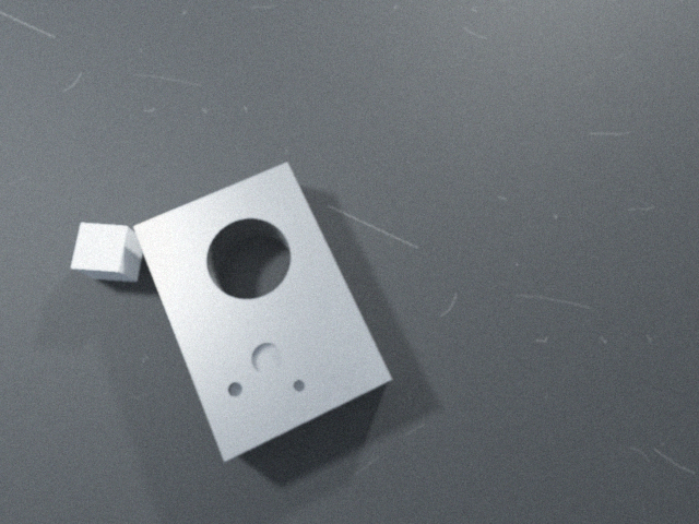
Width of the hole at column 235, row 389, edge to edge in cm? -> 0.8
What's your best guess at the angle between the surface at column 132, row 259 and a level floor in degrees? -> 90
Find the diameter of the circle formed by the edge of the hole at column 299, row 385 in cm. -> 0.6
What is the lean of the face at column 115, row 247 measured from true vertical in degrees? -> 90
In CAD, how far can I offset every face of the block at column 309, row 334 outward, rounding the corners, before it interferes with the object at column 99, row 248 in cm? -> 0.6
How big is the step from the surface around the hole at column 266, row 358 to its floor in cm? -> 0.3
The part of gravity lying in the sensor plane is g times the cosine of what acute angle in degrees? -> 75
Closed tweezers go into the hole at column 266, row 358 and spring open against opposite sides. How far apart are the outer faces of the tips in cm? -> 1.7
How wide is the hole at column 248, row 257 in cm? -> 4.9
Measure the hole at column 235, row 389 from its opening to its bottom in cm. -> 0.7
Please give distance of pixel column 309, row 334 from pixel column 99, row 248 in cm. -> 13.5
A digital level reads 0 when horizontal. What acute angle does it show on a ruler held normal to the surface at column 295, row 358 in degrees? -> 90
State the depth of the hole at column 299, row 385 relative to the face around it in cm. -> 0.8
